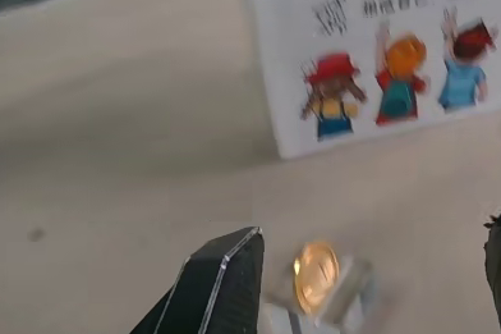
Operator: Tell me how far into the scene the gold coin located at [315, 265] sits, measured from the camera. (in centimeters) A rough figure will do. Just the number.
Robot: 17
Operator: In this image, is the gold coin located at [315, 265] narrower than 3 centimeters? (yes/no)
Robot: Yes
